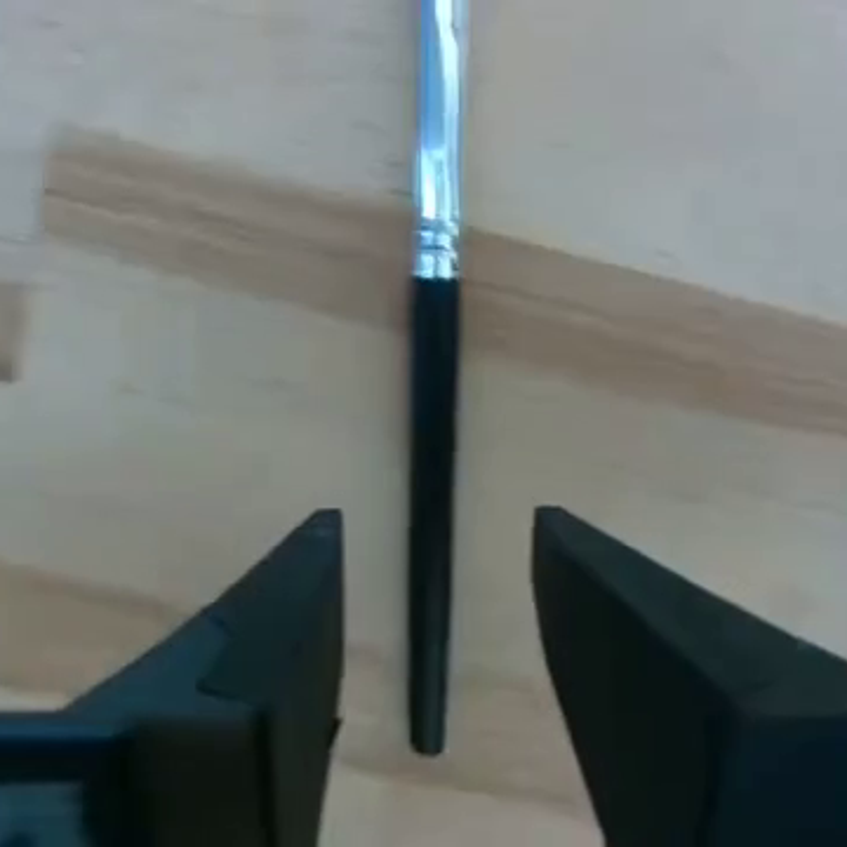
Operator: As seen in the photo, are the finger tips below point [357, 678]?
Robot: No.
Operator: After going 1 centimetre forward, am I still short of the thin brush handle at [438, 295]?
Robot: Yes.
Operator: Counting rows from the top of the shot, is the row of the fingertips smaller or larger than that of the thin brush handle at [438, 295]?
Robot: The row number is larger for the fingertips.
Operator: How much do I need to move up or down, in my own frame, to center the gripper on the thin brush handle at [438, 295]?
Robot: Approximately 3.1 centimetres up.
